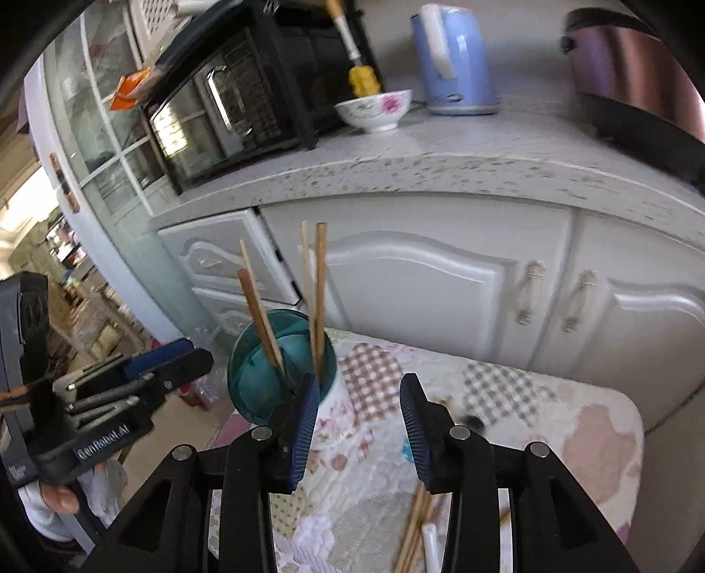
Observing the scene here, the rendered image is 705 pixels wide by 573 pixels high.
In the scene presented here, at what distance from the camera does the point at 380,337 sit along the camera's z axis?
20.27 inches

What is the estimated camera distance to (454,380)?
1.075ft

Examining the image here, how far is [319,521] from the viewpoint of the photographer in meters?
0.241

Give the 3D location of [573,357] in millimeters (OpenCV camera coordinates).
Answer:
(342, 70, 323)

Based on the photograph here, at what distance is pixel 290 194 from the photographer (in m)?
0.325

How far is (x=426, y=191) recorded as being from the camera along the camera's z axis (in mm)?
260

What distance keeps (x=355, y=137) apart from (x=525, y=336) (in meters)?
0.410

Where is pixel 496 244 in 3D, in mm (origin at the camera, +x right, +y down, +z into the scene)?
(159, -76, 271)

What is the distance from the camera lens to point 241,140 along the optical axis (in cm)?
39.6

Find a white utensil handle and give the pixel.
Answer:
(432, 547)

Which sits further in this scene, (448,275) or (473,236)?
(448,275)

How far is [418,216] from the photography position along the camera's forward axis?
11.49 inches

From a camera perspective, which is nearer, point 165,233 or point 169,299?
point 165,233

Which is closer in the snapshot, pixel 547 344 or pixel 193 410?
pixel 547 344

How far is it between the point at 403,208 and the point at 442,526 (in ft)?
1.167

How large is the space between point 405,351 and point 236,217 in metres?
0.344

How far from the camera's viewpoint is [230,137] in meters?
0.738

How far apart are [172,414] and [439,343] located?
4.297 feet
